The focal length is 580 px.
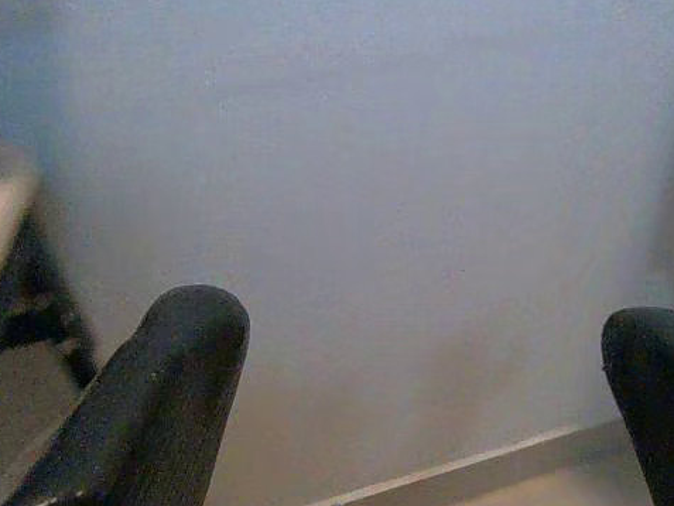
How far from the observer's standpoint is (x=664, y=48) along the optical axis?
52.4 cm

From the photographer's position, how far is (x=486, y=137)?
531mm

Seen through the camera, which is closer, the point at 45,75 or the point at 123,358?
the point at 123,358

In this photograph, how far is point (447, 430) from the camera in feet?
2.58

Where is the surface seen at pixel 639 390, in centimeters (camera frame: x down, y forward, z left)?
(2.2, 8.7, -4.8)

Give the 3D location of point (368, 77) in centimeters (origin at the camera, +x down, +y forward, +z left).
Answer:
(-14.0, 46.7, -2.5)

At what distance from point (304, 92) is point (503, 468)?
2.210 ft

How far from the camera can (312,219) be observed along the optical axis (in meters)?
0.53

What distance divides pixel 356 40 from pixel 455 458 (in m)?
0.62

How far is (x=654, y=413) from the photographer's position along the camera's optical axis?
0.273ft

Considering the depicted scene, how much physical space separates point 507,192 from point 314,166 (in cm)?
20.5

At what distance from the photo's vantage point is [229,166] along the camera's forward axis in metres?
0.48

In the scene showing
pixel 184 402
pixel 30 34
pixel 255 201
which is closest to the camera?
pixel 184 402

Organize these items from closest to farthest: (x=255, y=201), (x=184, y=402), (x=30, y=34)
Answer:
1. (x=184, y=402)
2. (x=30, y=34)
3. (x=255, y=201)

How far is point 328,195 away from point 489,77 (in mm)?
173

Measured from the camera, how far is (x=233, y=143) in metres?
0.47

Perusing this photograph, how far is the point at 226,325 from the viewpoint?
9.3 centimetres

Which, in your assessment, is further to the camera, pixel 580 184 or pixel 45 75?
pixel 580 184

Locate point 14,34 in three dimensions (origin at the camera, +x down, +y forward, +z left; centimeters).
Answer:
(-13.8, 38.5, 20.3)

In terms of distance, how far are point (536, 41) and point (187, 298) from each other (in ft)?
1.55

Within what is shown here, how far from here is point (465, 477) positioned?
853 mm

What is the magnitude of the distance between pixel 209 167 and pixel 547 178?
33.0cm

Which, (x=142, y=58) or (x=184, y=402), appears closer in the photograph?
(x=184, y=402)
